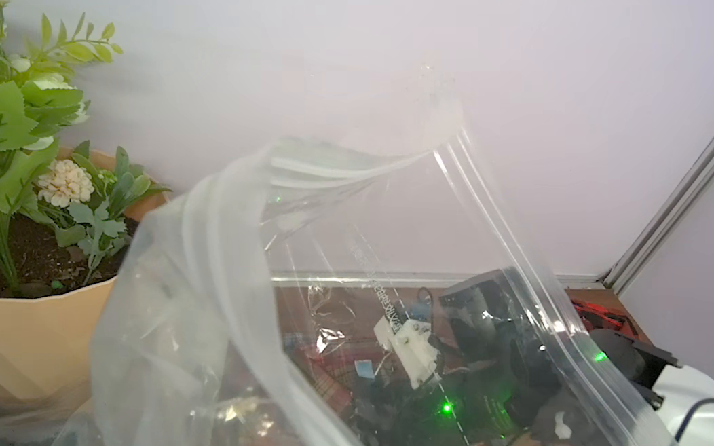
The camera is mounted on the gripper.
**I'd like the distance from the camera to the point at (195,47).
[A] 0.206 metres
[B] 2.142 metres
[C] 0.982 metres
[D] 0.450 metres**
[D] 0.450 metres

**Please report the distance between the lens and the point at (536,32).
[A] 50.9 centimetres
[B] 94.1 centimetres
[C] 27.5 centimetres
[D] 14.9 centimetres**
[A] 50.9 centimetres

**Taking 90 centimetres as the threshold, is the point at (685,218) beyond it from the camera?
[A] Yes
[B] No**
[B] No

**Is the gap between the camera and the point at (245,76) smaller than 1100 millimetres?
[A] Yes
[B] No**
[A] Yes

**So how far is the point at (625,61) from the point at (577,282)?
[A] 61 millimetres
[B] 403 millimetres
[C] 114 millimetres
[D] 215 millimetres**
[B] 403 millimetres

